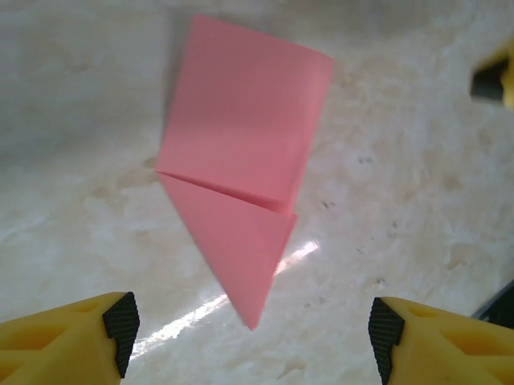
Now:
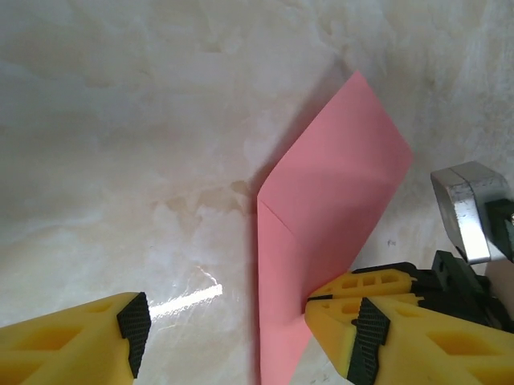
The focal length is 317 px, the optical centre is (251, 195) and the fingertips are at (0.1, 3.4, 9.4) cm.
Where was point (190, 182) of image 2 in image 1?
[105, 173]
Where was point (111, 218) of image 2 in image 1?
[52, 216]
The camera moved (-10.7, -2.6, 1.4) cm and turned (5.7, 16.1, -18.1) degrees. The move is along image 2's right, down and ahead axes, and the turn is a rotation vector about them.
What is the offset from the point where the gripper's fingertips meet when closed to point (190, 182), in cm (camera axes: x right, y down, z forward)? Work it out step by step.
Same point in image 1: (105, 173)
Lens distortion: small
Corrected for the turn = (105, 173) rotated by (-5.7, -16.1, 18.1) degrees = (-6, 135)
Shift in x = -6 - 190 = -196 px
Pixels from centre = -6 - 251 = -257 px
Depth = (focal length * move right - pixels from centre * move ahead) / shift = (317 * (-10.7) - (-257) * 1.4) / (-196) = (-3391.9 - (-359.8)) / (-196) = -3032.1 / (-196) = 15.5 cm
Right of the camera = (x - centre x) * depth / focal length = (190 - 251) * 15.5 / 317 = -3.0 cm
Down from the camera = (y - centre y) * depth / focal length = (182 - 195) * 15.5 / 317 = -0.6 cm
Offset = (right, down, depth) - fingertips = (-3.0, -0.6, 15.5) - (0.1, 3.4, 9.4) = (-3.1, -4.0, 6.1) cm
Would the fingertips close on that exact spot? no
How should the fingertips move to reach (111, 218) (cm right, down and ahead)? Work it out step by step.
Same point in image 1: (52, 216)
Lens distortion: small
Corrected for the turn = (52, 216) rotated by (-5.7, -16.1, 18.1) degrees = (-104, 161)
Shift in x = -104 - 111 = -215 px
Pixels from centre = -104 - 251 = -355 px
Depth = (focal length * move right - pixels from centre * move ahead) / shift = (317 * (-10.7) - (-355) * 1.4) / (-215) = (-3391.9 - (-497)) / (-215) = -2894.9 / (-215) = 13.5 cm
Right of the camera = (x - centre x) * depth / focal length = (111 - 251) * 13.5 / 317 = -6.0 cm
Down from the camera = (y - centre y) * depth / focal length = (218 - 195) * 13.5 / 317 = 1.0 cm
Offset = (right, down, depth) - fingertips = (-6.0, 1.0, 13.5) - (0.1, 3.4, 9.4) = (-6.1, -2.4, 4.1) cm
Would the fingertips close on that exact spot? no
